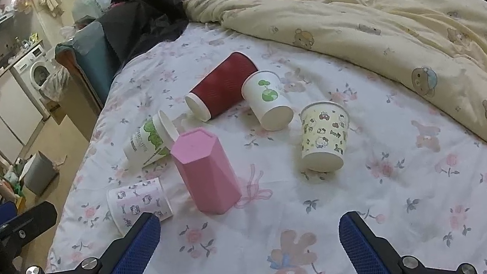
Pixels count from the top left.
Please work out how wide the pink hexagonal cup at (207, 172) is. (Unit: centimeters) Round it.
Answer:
approx. 5cm
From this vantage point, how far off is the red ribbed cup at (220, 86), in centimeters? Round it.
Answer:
approx. 40cm
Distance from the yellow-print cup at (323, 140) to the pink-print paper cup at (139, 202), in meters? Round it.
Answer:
approx. 0.23m
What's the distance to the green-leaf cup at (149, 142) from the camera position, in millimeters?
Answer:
approx. 328mm
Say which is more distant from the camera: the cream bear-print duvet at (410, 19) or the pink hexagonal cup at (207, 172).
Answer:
the cream bear-print duvet
